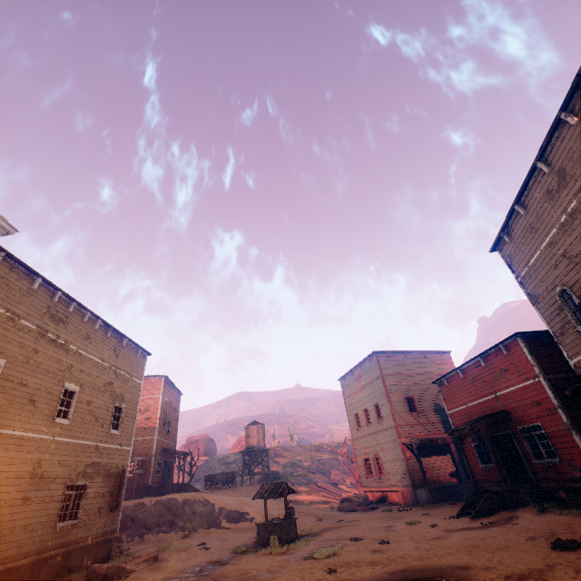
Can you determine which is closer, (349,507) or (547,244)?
(547,244)

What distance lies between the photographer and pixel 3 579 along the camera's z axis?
10.1 meters

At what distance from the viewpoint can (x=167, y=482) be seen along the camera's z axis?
3162 centimetres

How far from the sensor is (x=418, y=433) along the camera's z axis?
898 inches

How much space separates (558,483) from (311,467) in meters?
37.5

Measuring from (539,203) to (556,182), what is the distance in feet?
3.82

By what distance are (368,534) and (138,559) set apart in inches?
394

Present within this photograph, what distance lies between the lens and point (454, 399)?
19.0 meters

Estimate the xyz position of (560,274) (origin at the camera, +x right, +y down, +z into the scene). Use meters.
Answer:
(10.29, -0.61, 11.07)

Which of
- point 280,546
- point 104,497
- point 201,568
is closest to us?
point 201,568

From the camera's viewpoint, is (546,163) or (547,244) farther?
(547,244)

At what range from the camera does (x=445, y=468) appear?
2181 centimetres

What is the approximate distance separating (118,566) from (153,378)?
22.2 meters

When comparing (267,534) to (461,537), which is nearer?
(461,537)

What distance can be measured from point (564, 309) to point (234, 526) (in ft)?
72.9

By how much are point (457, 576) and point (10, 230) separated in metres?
18.4

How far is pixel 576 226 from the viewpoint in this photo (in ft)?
32.2

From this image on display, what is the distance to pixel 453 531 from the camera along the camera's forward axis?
36.5ft

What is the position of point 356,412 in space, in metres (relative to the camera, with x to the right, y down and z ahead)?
(6.48, 12.02, 28.59)

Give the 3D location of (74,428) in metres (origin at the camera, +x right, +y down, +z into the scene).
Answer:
(-10.25, 6.58, 13.81)

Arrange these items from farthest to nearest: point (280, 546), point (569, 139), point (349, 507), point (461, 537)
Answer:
point (349, 507) → point (280, 546) → point (461, 537) → point (569, 139)

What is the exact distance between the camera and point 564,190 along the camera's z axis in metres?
10.0

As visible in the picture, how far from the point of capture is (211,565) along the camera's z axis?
36.5 ft
